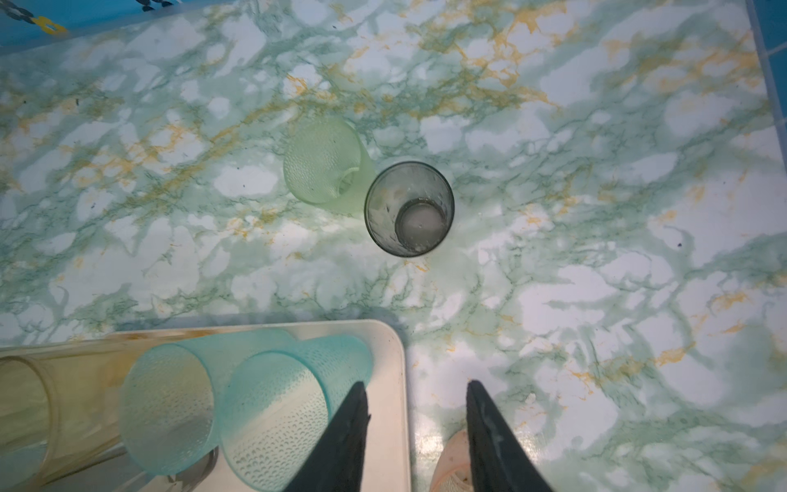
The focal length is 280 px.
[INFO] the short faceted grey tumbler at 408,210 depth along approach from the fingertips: 217mm
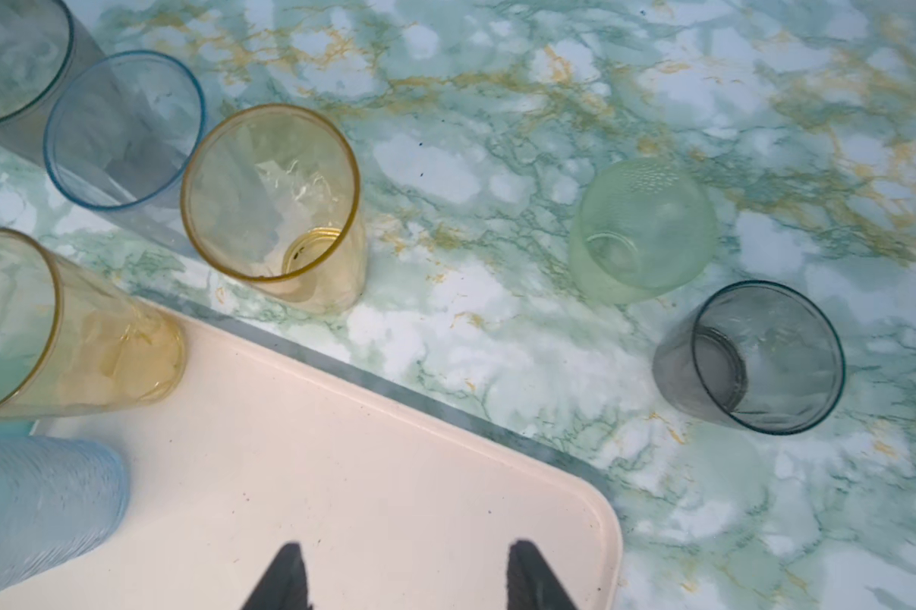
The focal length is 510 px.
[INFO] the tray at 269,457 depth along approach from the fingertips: 192mm
